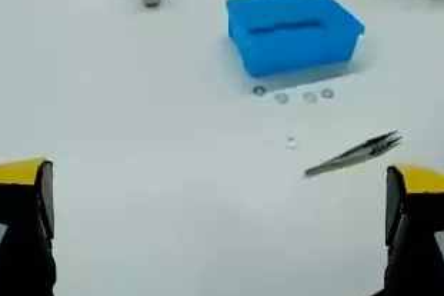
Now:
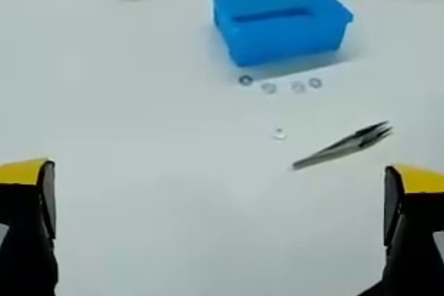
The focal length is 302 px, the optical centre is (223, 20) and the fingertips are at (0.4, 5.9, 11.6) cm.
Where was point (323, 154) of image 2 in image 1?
[334, 162]
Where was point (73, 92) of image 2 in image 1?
[85, 100]
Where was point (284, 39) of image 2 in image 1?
[297, 50]
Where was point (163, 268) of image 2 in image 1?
[169, 272]
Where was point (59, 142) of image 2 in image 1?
[67, 149]
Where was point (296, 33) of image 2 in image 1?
[308, 45]
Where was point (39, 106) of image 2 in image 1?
[49, 112]
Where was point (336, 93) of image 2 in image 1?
[347, 103]
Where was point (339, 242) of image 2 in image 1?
[346, 251]
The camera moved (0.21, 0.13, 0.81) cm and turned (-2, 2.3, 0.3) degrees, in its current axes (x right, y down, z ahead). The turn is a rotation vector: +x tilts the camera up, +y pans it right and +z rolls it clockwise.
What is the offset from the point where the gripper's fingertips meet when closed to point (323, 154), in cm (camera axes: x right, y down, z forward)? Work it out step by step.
In image 1: (334, 162)
Lens distortion: too large to triangulate
Estimated depth ≈ 25.4 cm
Right of the camera ≈ 9.5 cm
Down from the camera ≈ 12.7 cm
From the fingertips = (right, down, depth) − fingertips = (9.5, 12.7, 25.4) − (0.4, 5.9, 11.6) = (9.1, 6.8, 13.8) cm
Between the fingers? no
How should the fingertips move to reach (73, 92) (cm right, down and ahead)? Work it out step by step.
In image 1: (85, 100)
Lens distortion: too large to triangulate
Estimated depth ≈ 30.7 cm
Right of the camera ≈ -17.1 cm
Down from the camera ≈ 8.2 cm
From the fingertips = (right, down, depth) − fingertips = (-17.1, 8.2, 30.7) − (0.4, 5.9, 11.6) = (-17.5, 2.3, 19.1) cm
Between the fingers? no
